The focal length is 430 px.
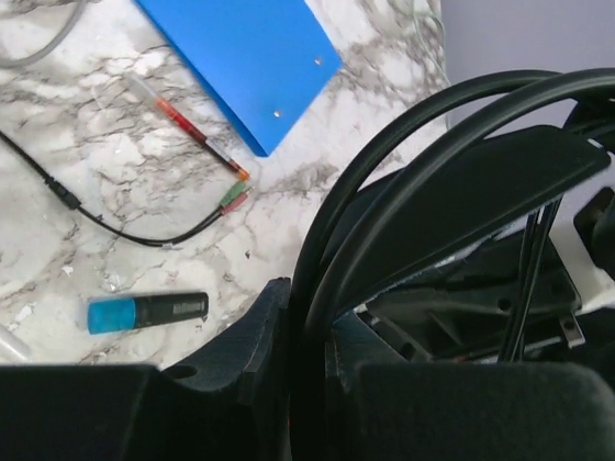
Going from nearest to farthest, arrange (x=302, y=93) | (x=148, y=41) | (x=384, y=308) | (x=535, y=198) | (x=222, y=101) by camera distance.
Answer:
(x=535, y=198)
(x=384, y=308)
(x=148, y=41)
(x=222, y=101)
(x=302, y=93)

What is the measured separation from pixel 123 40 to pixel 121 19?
16 mm

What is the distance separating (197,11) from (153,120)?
0.352ft

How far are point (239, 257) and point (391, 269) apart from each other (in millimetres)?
365

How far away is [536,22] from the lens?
0.637 meters

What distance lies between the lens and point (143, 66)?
1.213 feet

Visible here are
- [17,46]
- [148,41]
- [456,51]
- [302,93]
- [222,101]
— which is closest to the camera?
[17,46]

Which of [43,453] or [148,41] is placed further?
[148,41]

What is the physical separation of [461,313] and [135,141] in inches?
11.54

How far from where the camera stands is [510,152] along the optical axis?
112 millimetres

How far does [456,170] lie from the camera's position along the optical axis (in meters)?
0.112

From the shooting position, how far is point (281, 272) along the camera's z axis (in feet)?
1.632

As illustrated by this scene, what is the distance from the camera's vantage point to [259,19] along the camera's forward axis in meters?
0.433

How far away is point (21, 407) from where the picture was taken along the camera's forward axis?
3.3 cm

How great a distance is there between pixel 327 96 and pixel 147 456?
0.530 m

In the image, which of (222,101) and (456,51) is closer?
(222,101)

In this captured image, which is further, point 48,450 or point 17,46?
point 17,46

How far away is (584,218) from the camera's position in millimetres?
265

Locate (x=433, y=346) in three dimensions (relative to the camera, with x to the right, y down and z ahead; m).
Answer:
(0.083, 0.077, 0.280)

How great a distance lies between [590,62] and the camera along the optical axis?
23.62 inches

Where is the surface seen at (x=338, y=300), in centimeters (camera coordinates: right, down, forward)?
(0.7, 1.6, 9.7)

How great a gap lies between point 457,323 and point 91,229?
0.940ft

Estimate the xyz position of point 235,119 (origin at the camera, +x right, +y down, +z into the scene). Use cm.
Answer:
(-6.9, -10.8, 42.3)
